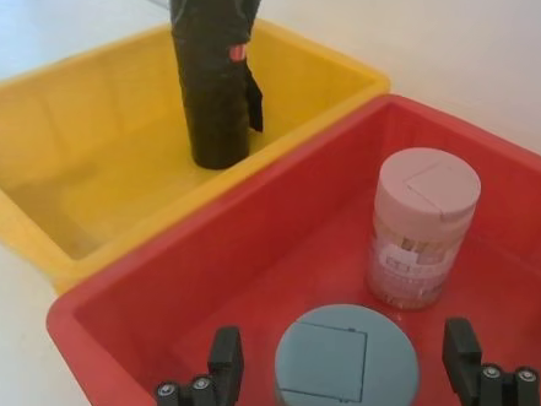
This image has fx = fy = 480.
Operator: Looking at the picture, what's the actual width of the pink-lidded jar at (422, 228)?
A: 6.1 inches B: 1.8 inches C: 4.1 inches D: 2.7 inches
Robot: B: 1.8 inches
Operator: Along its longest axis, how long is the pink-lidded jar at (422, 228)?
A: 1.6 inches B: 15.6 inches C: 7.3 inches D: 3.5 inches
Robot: D: 3.5 inches
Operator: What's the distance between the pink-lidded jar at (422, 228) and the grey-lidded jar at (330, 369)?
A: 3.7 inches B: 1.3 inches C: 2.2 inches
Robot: A: 3.7 inches
